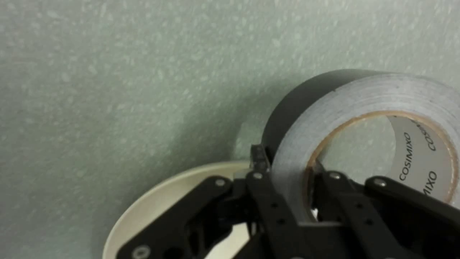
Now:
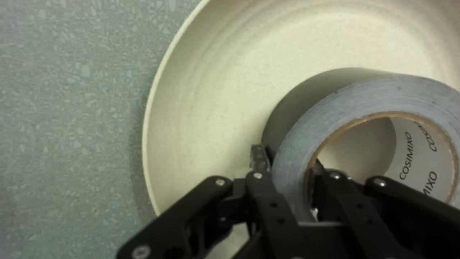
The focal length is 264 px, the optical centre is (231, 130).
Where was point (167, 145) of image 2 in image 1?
[121, 238]
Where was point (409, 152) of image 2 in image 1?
moved
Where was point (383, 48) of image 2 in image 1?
hidden
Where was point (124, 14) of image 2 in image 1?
[117, 150]
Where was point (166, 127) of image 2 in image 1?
[124, 229]
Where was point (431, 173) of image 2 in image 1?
moved
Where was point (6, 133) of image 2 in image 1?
[6, 196]
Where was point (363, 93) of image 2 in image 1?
moved
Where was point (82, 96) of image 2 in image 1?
[71, 187]
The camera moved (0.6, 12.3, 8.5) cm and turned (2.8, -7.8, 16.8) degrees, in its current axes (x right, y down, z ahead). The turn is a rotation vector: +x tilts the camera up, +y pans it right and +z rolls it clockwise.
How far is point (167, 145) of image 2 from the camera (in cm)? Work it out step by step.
Same point in image 1: (121, 238)
Lens distortion: small
With the camera's turn undone = (121, 238) rotated by (-2.8, 7.8, -16.8) degrees = (195, 271)
Disparity in y = 271 - 145 = 126 px
Pixels from centre = 271 - 130 = 141 px
Depth = (focal length · move down - pixels from centre · move ahead) / disparity = (264 · 12.3 - 141 · 8.5) / 126 = (3247.2 - 1198.5) / 126 = 2048.7 / 126 = 16.3 cm
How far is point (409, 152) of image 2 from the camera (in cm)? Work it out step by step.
Same point in image 1: it moved, so can't triangulate
Depth by eye ≈ 16.8 cm
